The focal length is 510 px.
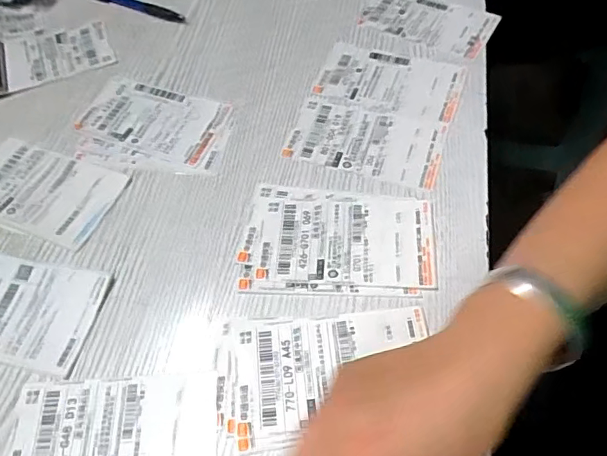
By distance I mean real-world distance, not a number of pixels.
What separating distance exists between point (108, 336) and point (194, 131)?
0.629 feet

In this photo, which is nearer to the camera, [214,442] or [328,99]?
[214,442]

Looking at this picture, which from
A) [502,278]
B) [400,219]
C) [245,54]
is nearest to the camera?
[502,278]

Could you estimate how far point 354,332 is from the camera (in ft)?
1.133

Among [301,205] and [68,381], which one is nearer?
[68,381]

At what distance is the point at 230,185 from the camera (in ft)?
1.369

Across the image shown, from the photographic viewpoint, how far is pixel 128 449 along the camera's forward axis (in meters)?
0.311

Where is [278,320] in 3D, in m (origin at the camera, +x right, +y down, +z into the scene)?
(-0.017, 0.063, 0.352)

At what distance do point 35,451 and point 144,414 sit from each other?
2.69 inches

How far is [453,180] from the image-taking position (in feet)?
1.358

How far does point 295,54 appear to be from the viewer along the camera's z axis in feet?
1.650

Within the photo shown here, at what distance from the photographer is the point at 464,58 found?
1.616 feet

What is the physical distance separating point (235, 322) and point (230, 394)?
4.9 cm

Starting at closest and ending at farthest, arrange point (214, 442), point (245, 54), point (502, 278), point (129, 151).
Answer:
point (502, 278) < point (214, 442) < point (129, 151) < point (245, 54)

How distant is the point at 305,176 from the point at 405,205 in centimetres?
8.4

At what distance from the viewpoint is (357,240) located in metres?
0.385

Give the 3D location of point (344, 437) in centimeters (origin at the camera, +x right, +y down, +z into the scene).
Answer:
(1.8, 9.2, 22.2)

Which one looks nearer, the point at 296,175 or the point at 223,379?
the point at 223,379

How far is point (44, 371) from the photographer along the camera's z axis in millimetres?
339

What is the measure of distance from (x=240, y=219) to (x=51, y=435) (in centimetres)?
19.4

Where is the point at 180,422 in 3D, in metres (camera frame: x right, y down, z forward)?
(-0.077, 0.122, 0.317)

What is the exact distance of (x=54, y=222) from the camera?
40.3 centimetres

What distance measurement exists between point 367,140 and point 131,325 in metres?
0.239
